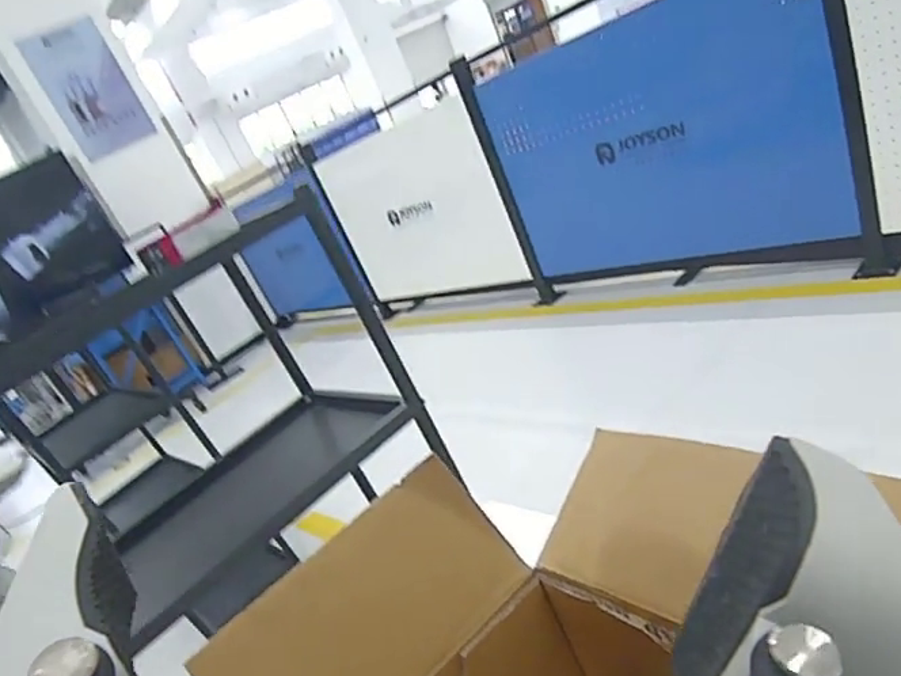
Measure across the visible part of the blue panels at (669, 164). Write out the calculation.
Actual size ≈ 99.6 cm
Edge pixels: (639, 9), (690, 266)
Size in the image = √((690 - 639)² + (266 - 9)²) = 262 px
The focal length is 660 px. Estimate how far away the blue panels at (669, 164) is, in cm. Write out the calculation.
Distance = focal length × actual size / size in the image = 660 × 99.6 / 262 = 250.9 cm
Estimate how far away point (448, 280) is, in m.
3.70
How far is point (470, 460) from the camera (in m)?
2.24
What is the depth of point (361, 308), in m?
0.97
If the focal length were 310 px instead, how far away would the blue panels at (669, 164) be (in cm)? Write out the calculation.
Distance = focal length × actual size / size in the image = 310 × 99.6 / 262 = 117.8 cm
